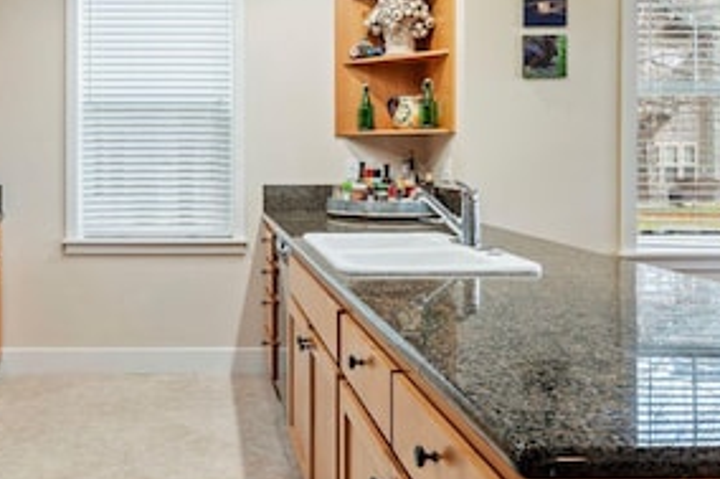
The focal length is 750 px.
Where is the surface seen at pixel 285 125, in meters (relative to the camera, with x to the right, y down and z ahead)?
(-0.42, -0.63, 4.05)

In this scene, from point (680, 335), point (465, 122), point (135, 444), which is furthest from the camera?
point (465, 122)

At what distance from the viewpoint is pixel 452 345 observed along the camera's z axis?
1247 mm

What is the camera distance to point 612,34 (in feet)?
12.2

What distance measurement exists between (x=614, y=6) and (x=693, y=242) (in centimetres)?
117

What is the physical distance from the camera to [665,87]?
3850 mm

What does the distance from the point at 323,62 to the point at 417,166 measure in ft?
2.48

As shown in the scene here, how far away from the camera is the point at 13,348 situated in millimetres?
3865

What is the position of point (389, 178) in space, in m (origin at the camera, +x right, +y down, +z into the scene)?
(0.13, -0.34, 4.14)

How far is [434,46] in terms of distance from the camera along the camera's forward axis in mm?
3904

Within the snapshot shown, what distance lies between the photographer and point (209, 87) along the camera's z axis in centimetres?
396

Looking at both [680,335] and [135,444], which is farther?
[135,444]

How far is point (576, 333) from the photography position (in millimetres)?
1389

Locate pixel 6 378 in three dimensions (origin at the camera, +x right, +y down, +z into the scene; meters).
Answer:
(-1.88, 0.75, 3.80)

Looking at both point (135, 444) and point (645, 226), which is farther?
point (645, 226)

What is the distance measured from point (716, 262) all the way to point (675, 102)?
762 mm

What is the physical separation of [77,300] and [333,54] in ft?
6.36

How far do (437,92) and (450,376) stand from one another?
301cm

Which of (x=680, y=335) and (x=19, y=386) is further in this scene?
(x=19, y=386)

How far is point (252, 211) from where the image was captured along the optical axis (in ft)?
13.4

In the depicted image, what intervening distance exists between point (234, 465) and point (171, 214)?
5.11 feet

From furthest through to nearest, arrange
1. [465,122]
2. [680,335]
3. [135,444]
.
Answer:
1. [465,122]
2. [135,444]
3. [680,335]

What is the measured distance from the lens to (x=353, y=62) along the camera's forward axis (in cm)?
397
